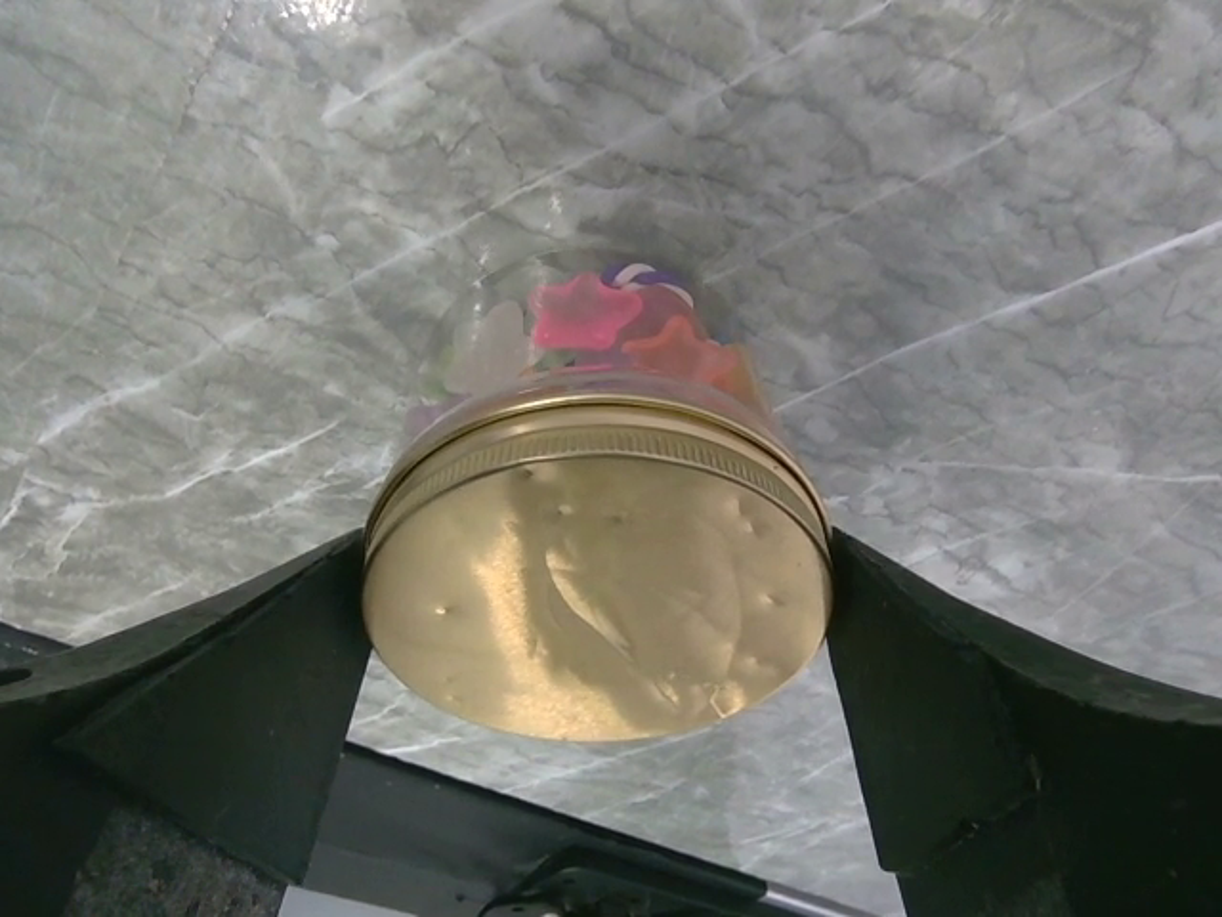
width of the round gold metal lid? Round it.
0.08m
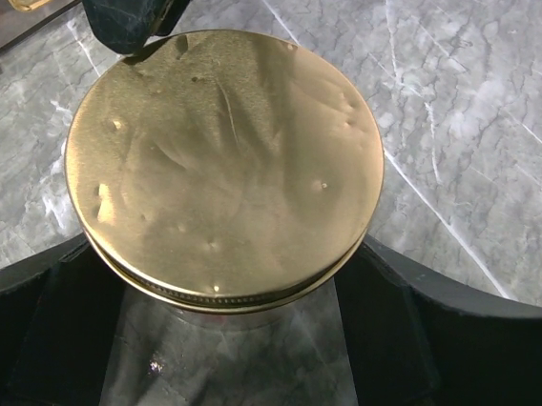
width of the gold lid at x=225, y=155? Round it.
0.08m
